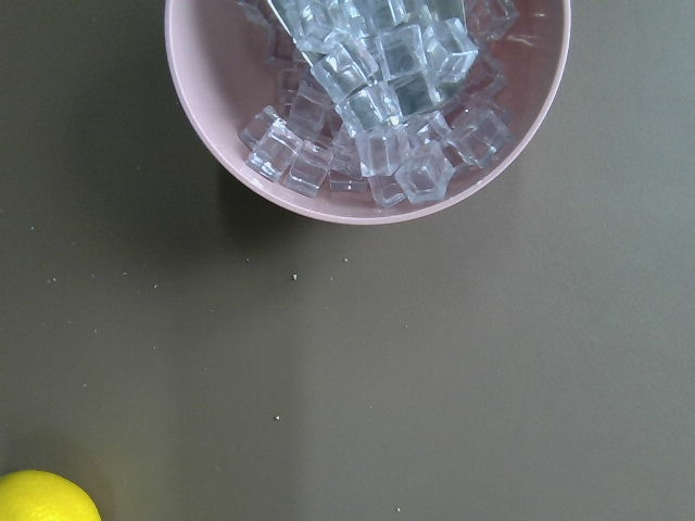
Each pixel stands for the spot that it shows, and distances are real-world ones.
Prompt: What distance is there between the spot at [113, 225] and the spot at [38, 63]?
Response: approximately 13 centimeters

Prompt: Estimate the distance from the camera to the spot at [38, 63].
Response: approximately 35 centimeters

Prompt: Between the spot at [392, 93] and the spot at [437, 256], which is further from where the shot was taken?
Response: the spot at [437, 256]

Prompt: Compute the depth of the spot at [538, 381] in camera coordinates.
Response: approximately 34 centimeters

